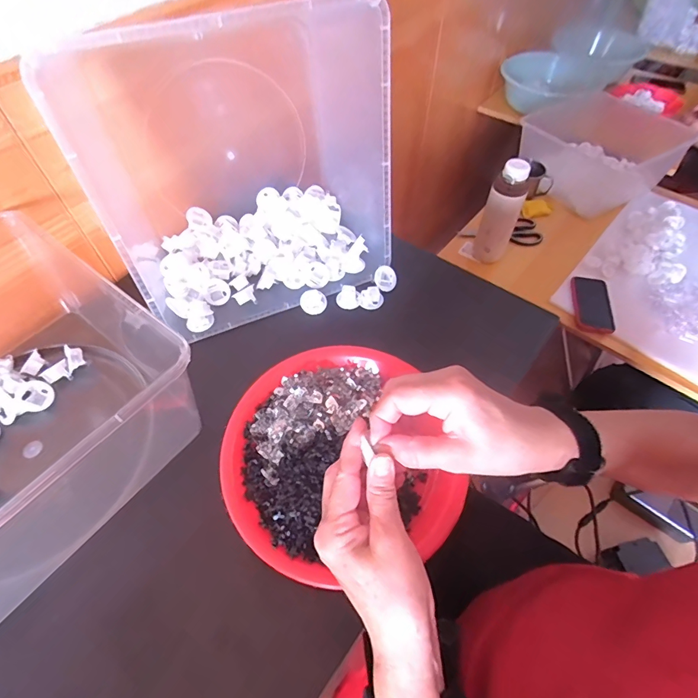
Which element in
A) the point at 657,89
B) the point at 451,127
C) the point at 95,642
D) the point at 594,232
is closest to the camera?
the point at 95,642

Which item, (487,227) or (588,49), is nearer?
(487,227)

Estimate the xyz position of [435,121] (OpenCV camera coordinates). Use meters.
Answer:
(0.253, -0.668, 1.198)

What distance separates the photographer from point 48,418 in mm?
439

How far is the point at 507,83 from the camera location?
1344 mm

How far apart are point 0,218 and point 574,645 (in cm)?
62.8

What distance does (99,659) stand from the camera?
1.024ft

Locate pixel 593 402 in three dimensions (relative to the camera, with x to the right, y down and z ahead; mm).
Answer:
(545, 119, 924)

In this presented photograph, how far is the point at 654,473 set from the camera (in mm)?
328

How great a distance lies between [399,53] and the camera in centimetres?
101.8

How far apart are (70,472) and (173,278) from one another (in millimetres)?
246

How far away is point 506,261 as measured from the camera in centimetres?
93.4

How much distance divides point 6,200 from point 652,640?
2.176 ft

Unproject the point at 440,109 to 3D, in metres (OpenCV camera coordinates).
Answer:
(0.262, -0.692, 1.180)

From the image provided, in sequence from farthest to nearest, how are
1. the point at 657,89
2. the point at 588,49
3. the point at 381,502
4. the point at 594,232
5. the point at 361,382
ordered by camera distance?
the point at 588,49 > the point at 657,89 > the point at 594,232 > the point at 361,382 > the point at 381,502

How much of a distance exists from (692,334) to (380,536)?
867mm

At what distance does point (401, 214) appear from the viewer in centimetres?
150.9

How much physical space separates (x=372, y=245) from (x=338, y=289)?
85 mm

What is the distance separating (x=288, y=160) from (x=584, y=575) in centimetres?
57.1

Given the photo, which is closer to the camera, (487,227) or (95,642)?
(95,642)

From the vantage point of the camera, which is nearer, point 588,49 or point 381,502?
point 381,502

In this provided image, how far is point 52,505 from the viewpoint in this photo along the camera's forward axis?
380 mm

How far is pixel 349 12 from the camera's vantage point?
1.402 ft
